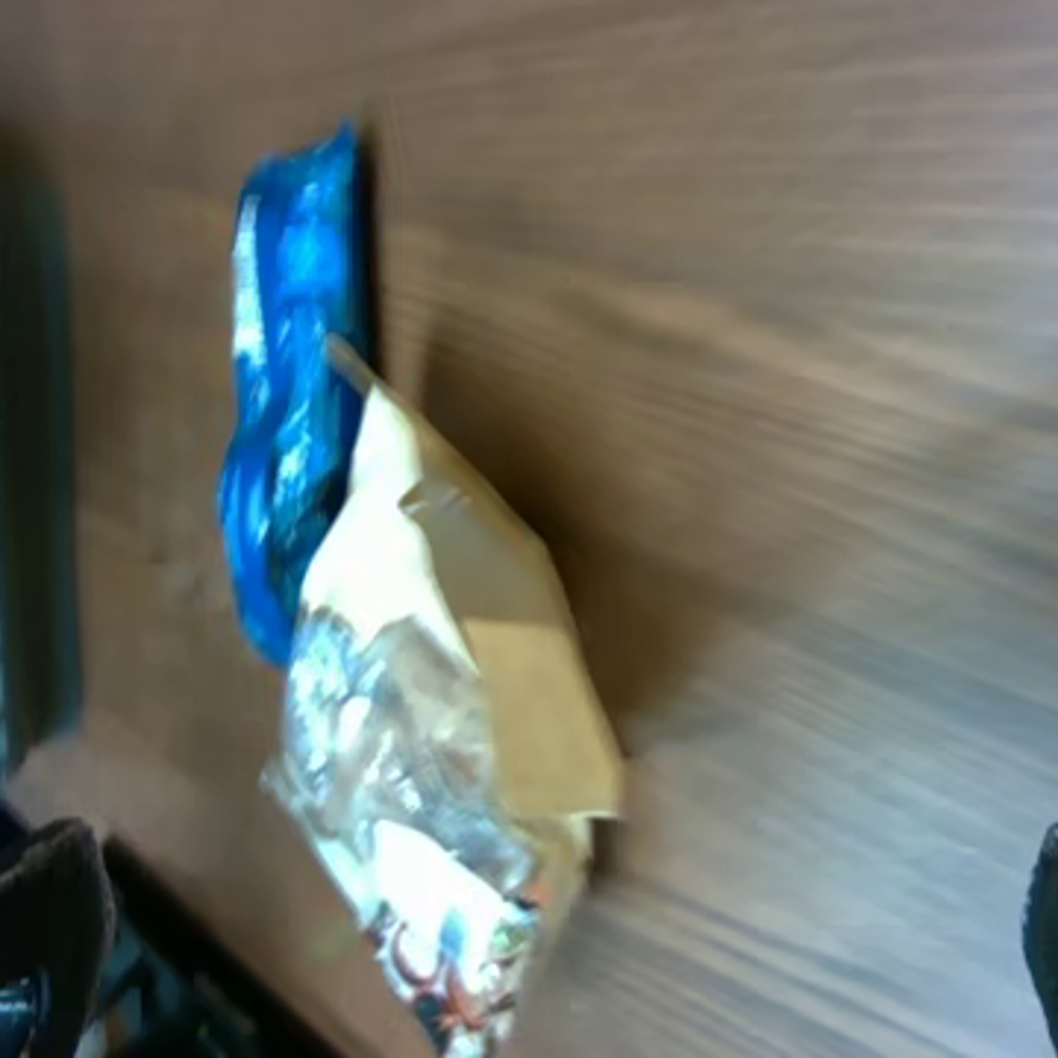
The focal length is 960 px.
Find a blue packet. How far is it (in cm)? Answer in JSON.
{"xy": [298, 248], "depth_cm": 30.5}
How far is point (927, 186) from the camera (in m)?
0.209
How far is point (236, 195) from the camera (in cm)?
35.9
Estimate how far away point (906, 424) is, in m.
0.222
